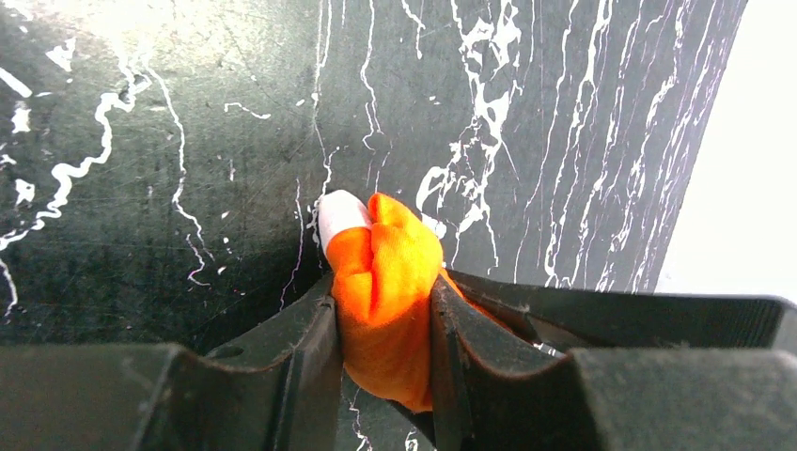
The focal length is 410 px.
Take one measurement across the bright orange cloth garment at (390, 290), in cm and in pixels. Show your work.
Actual size ≈ 7.1 cm
Opposite edges: (376, 193), (409, 408)
Size in the image = √((409 - 376)² + (408 - 193)²) = 218 px
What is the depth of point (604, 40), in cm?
25.1
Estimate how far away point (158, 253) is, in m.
0.11
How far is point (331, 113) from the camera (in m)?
0.13
